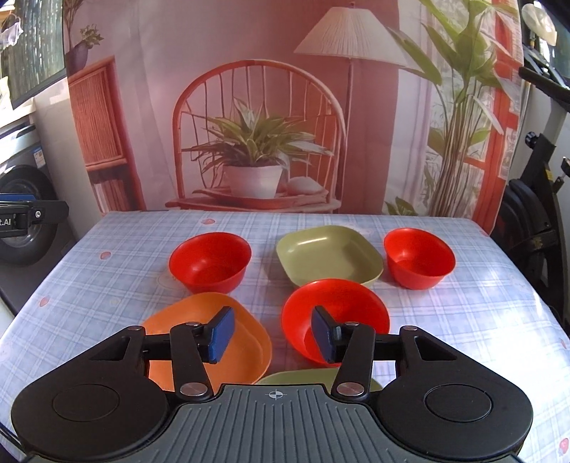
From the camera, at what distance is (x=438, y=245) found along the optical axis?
1.222ft

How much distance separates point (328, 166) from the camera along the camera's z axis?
0.611 metres

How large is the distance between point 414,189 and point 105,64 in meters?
0.868

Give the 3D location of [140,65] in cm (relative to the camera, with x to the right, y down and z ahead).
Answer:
(-31.6, -44.0, 46.7)

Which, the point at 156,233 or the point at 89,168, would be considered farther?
the point at 89,168

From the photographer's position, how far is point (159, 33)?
41.9 cm

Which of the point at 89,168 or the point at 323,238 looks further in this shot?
the point at 89,168

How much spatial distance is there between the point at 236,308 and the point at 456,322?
30.4 centimetres

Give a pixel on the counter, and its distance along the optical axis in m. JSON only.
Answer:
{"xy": [107, 235], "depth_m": 0.526}

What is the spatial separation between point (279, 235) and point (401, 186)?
367 millimetres

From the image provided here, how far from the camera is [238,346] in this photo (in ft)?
0.953

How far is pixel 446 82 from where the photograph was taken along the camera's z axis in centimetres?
42.7

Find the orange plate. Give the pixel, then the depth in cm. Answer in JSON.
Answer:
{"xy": [249, 344], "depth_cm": 28.6}

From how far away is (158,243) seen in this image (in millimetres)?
490

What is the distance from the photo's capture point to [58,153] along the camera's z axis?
40.23 inches

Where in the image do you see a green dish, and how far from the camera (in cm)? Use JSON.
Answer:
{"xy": [330, 260], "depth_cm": 42.3}

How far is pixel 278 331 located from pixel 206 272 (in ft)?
0.502

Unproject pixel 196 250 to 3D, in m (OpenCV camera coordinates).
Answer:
(-0.120, 0.002, 0.407)

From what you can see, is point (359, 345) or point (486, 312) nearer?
point (359, 345)

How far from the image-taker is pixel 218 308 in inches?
12.84
